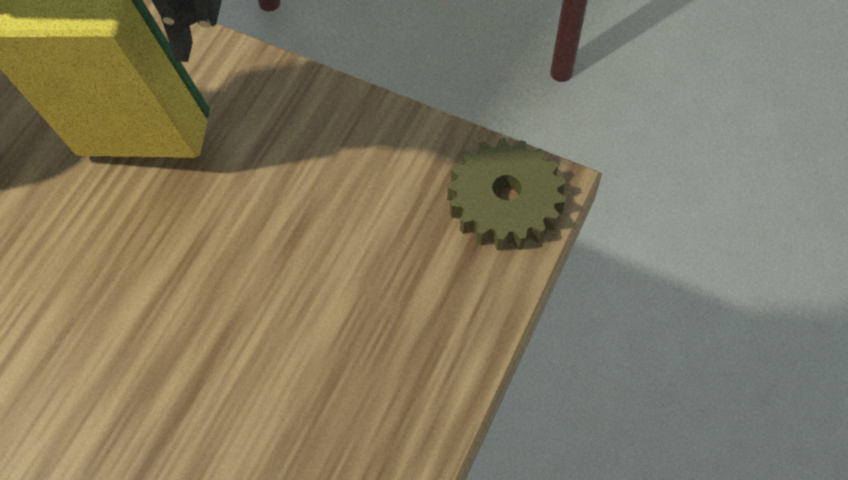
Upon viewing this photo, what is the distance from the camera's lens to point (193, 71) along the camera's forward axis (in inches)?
23.87

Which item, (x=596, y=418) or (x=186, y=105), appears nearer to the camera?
(x=186, y=105)

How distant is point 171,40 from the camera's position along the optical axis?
1.577 ft

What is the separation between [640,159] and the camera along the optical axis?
131.4 cm

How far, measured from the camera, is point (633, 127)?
133.6cm

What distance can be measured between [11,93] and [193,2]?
18.6cm

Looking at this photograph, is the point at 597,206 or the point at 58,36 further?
the point at 597,206

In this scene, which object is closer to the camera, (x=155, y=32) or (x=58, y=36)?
(x=58, y=36)

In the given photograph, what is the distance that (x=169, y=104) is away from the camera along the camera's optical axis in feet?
1.702

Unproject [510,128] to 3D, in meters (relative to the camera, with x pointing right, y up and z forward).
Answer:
(0.103, 0.133, 1.334)

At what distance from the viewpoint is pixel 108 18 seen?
0.468 m

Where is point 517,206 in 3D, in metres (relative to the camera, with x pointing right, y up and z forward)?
(0.046, 0.017, 0.554)

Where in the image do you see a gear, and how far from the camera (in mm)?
[500, 213], 552 mm

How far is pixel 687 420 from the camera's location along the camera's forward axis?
45.68 inches

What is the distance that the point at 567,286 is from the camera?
123.4cm

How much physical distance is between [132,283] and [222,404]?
0.259 ft

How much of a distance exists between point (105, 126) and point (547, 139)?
84.6 cm

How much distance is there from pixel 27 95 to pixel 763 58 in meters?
1.069
